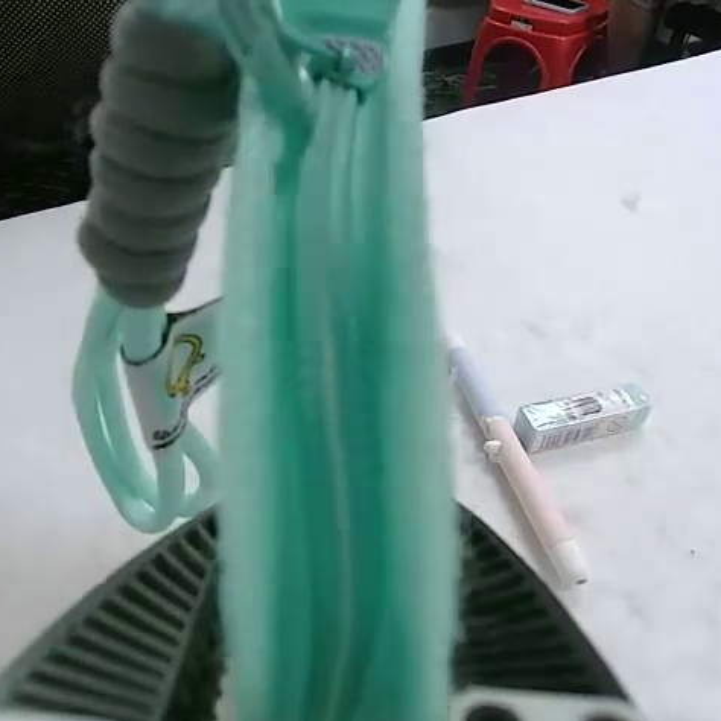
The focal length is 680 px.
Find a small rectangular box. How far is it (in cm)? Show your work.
Position in the image: (583, 416)
Edge pixels: (517, 432), (648, 401)
Size in pixels = √((648 − 517)² + (432 − 401)²) = 135 px
Physical size ≈ 6.1 cm
Distance = focal length × physical size ÷ size in pixels = 680 × 6.1 ÷ 135 = 30.7 cm
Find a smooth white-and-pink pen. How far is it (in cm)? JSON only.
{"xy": [514, 464], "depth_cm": 29.4}
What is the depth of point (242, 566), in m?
0.087
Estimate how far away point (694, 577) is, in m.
0.263
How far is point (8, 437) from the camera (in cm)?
31.7
